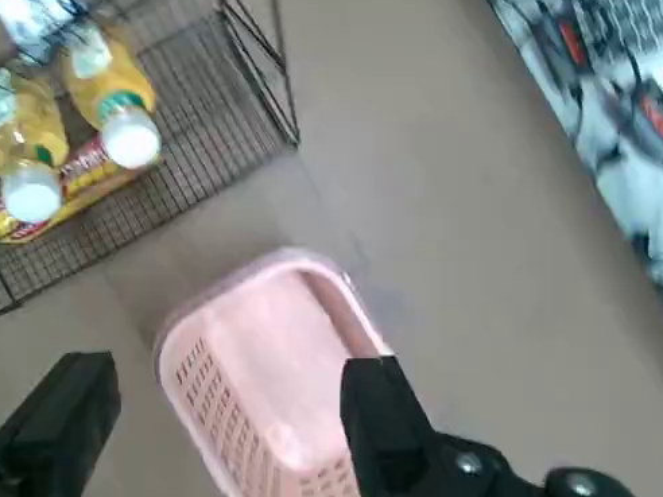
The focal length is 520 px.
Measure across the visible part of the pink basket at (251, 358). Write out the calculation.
Real span ≈ 19.5 cm
Opposite edges: (201, 451), (386, 346)
Apparent span = √((386 − 201)² + (451 − 346)²) = 213 px
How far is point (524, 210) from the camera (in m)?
0.65
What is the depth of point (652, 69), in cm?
64.0
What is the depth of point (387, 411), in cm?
10.8
